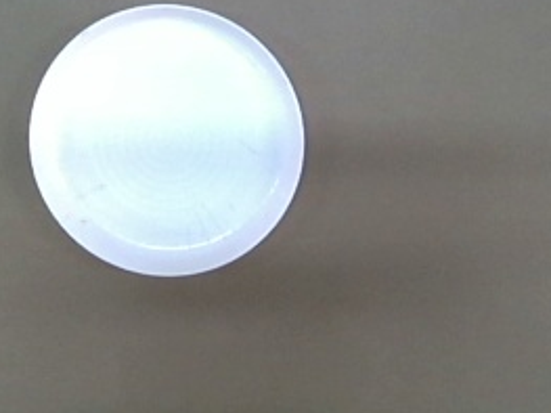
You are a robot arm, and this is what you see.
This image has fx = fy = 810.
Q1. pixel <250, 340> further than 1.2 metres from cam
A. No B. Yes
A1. A

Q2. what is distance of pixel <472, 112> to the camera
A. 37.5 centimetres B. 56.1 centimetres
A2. B

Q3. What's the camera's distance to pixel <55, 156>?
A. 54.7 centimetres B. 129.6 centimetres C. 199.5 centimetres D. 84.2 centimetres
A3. A

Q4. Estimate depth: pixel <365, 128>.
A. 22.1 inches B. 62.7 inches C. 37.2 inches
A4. A

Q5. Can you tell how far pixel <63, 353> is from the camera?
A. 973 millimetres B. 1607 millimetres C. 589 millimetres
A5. C

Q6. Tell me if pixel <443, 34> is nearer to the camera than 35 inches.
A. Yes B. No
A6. A

